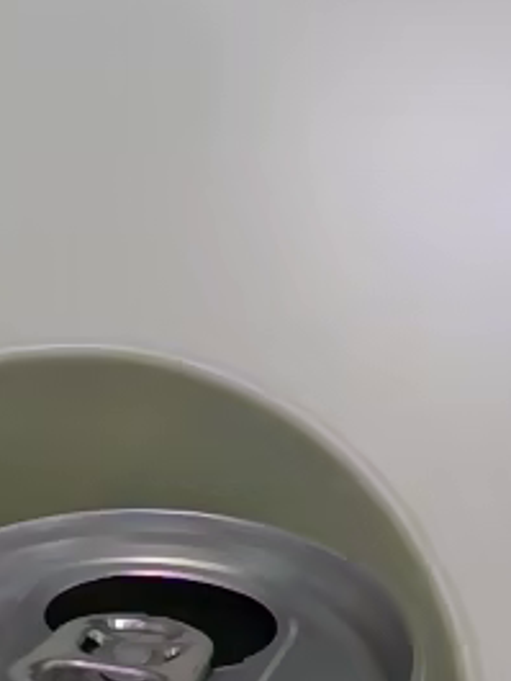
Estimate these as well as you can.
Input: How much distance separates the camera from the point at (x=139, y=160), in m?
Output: 0.603 meters
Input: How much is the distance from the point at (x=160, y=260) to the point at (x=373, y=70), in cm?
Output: 18.6 centimeters
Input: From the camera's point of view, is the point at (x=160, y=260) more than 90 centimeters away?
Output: Nope
